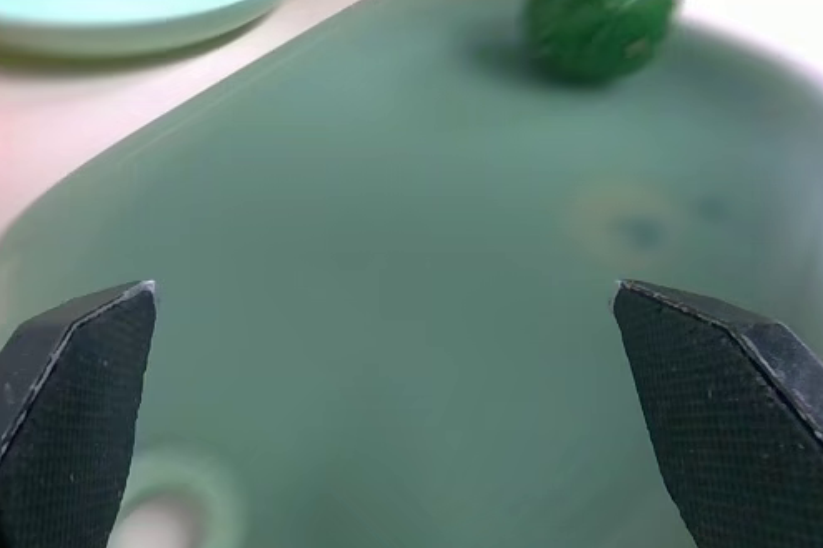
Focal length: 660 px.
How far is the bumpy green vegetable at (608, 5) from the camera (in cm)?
23.8
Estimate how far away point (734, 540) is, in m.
0.072
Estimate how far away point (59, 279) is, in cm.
18.0
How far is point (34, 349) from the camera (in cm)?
7.1
